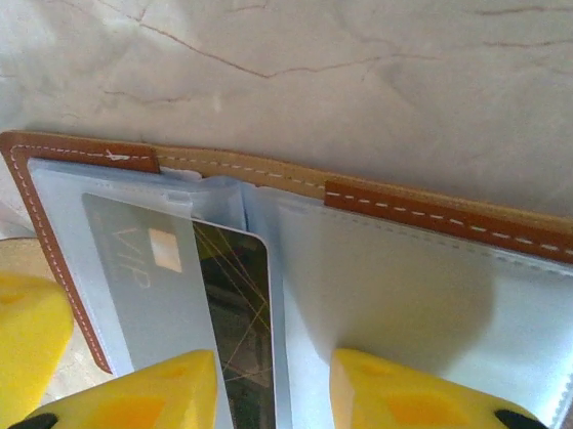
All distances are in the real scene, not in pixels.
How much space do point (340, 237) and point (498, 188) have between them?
0.093 feet

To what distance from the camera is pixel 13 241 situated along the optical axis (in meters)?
0.140

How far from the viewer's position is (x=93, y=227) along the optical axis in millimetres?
106

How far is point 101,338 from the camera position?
137 millimetres

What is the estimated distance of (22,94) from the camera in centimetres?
10.7

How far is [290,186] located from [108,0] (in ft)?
0.180

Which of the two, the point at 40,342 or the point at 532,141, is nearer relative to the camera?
the point at 532,141

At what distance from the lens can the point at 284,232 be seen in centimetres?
8.3

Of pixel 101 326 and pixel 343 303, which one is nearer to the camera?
pixel 343 303

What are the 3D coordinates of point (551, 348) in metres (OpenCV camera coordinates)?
(0.044, 0.023, 0.069)

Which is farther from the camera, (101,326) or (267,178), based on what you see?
(101,326)

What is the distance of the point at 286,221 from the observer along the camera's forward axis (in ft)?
0.268

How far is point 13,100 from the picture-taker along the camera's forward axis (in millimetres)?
110

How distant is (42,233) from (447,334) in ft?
0.405

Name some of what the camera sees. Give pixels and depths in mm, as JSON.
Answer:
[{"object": "dark card", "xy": [235, 309], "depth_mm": 95}, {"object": "credit cards", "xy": [153, 268], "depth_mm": 102}, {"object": "card holder", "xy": [66, 156], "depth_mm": 105}]

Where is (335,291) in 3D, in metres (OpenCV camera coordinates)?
(0.010, 0.016, 0.084)

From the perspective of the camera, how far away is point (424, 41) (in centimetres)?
6.4

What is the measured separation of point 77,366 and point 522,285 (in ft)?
0.620
